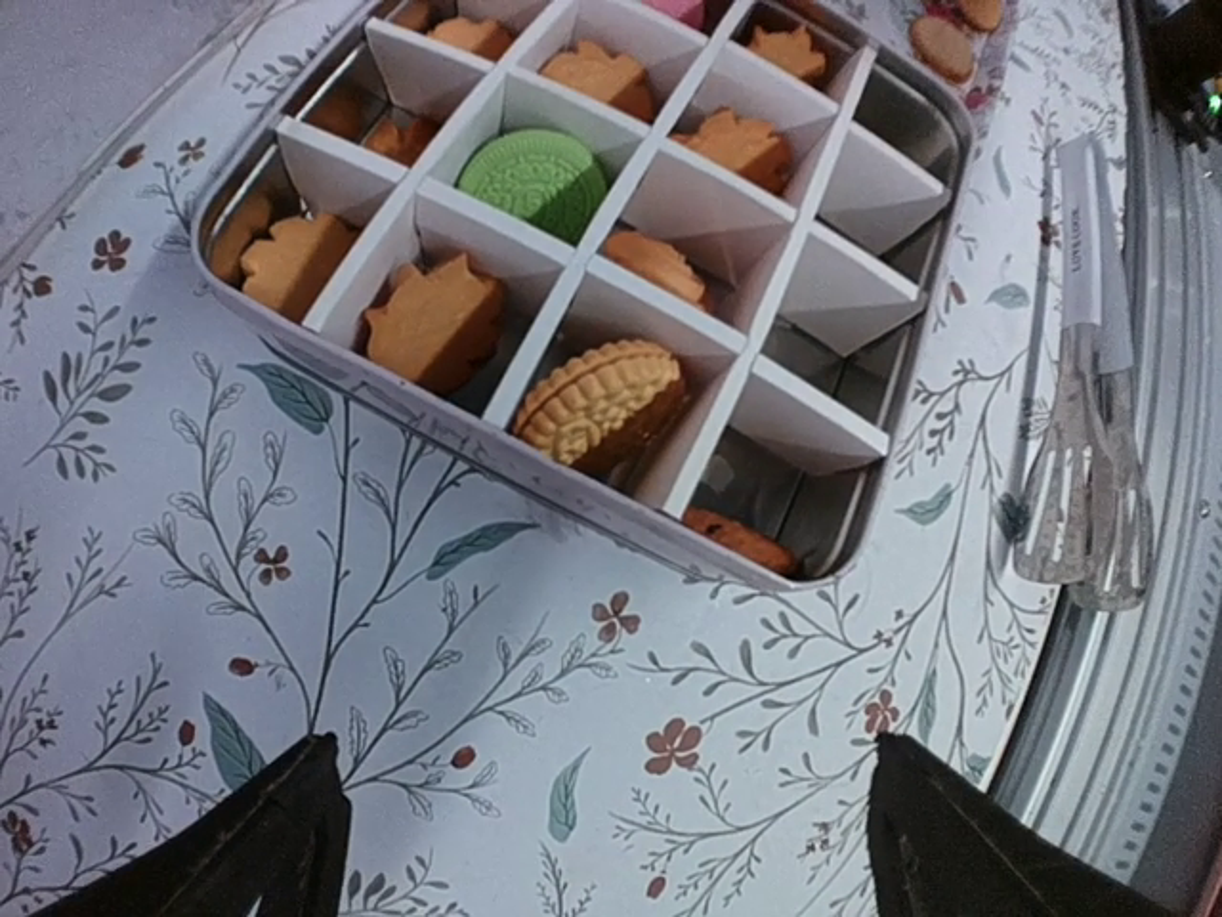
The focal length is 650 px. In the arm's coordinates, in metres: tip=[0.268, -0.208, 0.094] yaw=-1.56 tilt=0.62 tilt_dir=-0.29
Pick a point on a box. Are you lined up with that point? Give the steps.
Box: at (821, 272)
Spot straight below the gripper: (543, 671)
Offset right in the picture ≈ 0.073 m
Offset up in the picture ≈ 0.113 m
Picture right, in the arm's axes = (cos(yaw), sin(yaw)) = (cos(-1.56), sin(-1.56)) = (0.011, -1.000)
Picture up, in the arm's axes = (-sin(yaw), cos(yaw)) = (1.000, 0.011)
Move = offset right * picture right + offset up * picture up = 0.073 * (0.011, -1.000) + 0.113 * (1.000, 0.011) = (0.114, -0.072) m
New position = tip + move = (0.268, -0.208) + (0.114, -0.072) = (0.382, -0.280) m
Length of the move = sqrt(0.114^2 + (-0.072)^2) = 0.135 m
Lined up (within 0.02 m)? 0.135 >= 0.02, so no
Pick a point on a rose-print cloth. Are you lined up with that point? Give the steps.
Rose-print cloth: at (583, 726)
Spot straight below the gripper: (543, 671)
Offset right in the picture ≈ 0.012 m
Offset up in the picture ≈ -0.017 m
Picture right, in the arm's axes = (cos(yaw), sin(yaw)) = (cos(-1.56), sin(-1.56)) = (0.011, -1.000)
Picture up, in the arm's axes = (-sin(yaw), cos(yaw)) = (1.000, 0.011)
Move = offset right * picture right + offset up * picture up = 0.012 * (0.011, -1.000) + (-0.017) * (1.000, 0.011) = (-0.017, -0.012) m
New position = tip + move = (0.268, -0.208) + (-0.017, -0.012) = (0.251, -0.220) m
Length of the move = sqrt((-0.017)^2 + (-0.012)^2) = 0.021 m
Lined up (within 0.02 m)? 0.021 >= 0.02, so no
